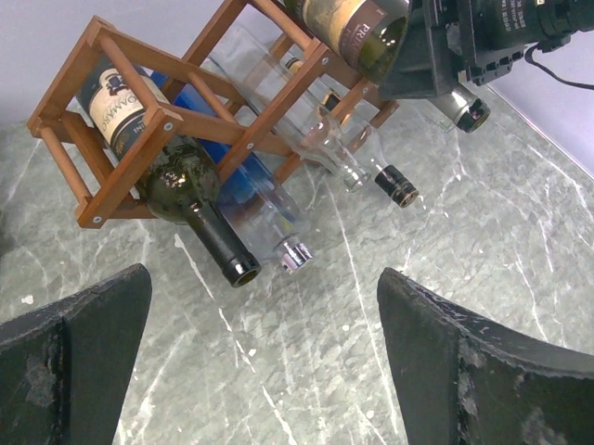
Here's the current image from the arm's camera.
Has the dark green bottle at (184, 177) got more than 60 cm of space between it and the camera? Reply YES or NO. NO
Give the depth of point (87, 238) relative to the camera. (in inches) Somewhere near 18.9 in.
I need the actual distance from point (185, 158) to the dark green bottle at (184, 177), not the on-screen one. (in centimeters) It comes to 1.7 cm.
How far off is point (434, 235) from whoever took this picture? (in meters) Estimated at 0.554 m.
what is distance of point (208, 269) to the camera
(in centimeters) Roughly 48.3 cm from the viewpoint.
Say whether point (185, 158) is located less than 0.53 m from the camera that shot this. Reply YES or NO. YES
